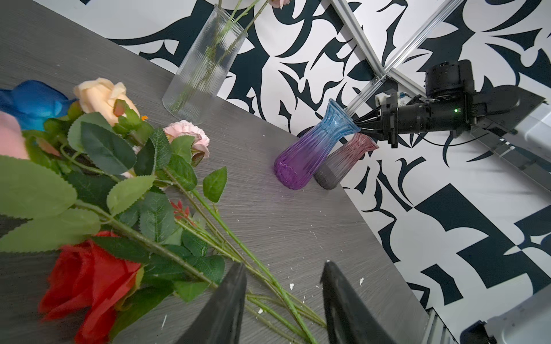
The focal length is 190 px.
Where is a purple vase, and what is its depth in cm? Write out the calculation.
Pixel: (297, 162)
Edge pixels: (279, 180), (346, 113)
Size in the image = √((346 - 279)² + (180 - 113)²) = 95 px
Real size ≈ 22.3 cm
Distance from the camera = focal length × real size / size in the image = 190 × 22.3 / 95 = 44.6 cm
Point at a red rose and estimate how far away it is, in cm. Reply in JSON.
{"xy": [90, 280], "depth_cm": 13.1}
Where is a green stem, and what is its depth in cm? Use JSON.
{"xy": [282, 294], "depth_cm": 25.6}
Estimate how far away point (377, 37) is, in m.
0.726
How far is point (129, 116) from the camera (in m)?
0.213
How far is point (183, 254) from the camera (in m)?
0.216
